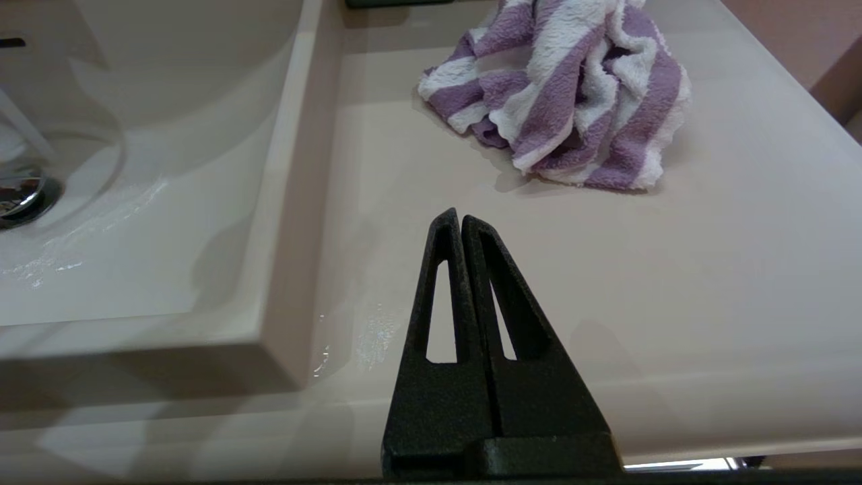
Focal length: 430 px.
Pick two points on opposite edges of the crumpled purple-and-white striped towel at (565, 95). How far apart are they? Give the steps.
Real span ≈ 17.1 cm
Endpoints: (419, 95), (689, 95)
Span in pixels = 689 − 419 = 270 px
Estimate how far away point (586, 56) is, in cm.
24.6
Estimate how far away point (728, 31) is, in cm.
35.6
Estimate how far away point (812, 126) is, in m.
0.287
